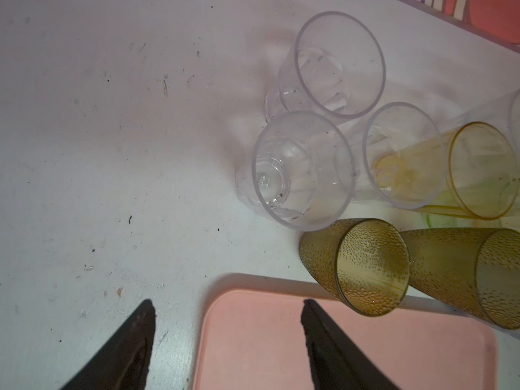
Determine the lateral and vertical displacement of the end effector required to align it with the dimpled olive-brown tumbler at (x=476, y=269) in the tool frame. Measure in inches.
8.0 inches right / 2.0 inches down

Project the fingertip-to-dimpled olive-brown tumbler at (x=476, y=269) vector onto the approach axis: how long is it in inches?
~2.8 inches

